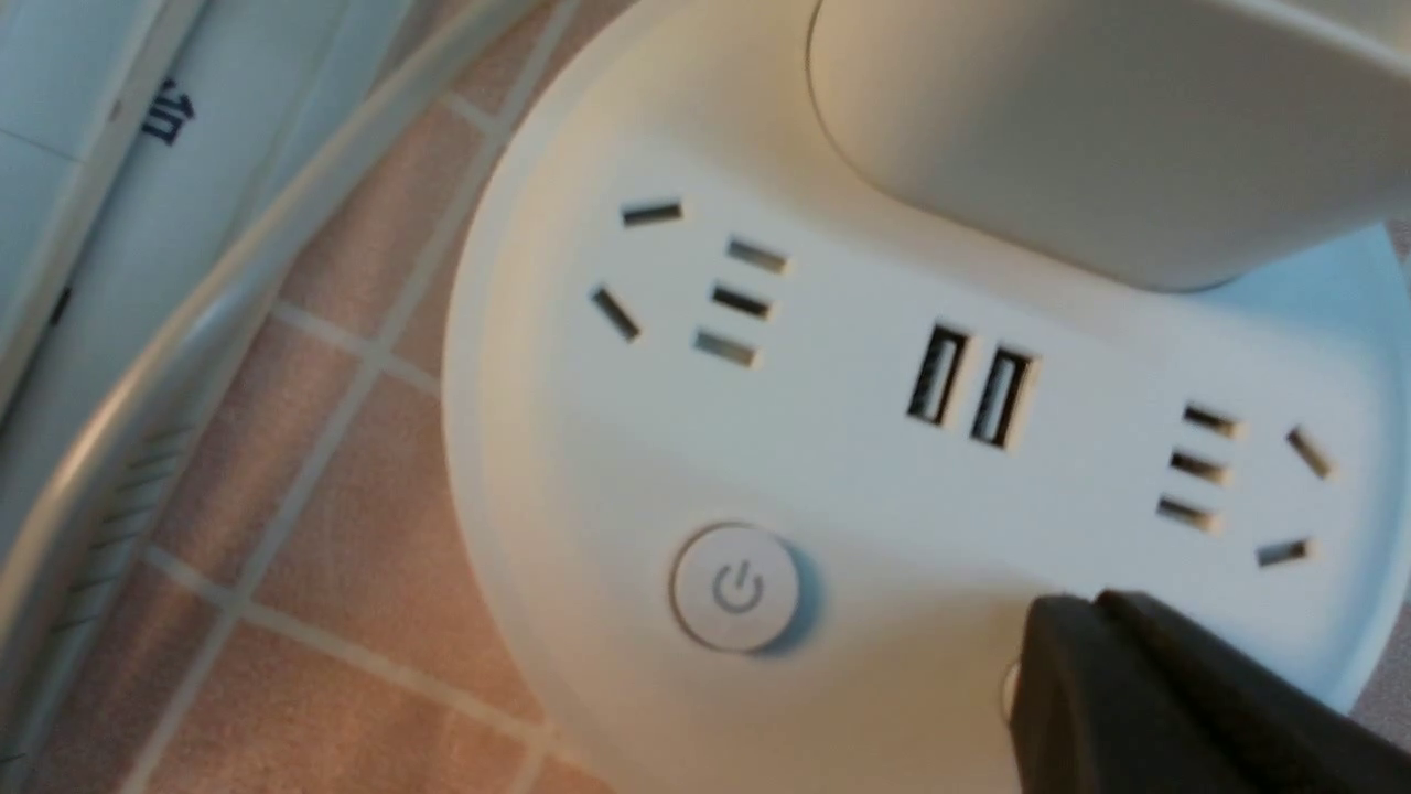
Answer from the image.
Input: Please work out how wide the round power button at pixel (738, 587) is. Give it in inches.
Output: 0.6 inches
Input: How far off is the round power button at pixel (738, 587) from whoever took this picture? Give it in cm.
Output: 11.5 centimeters
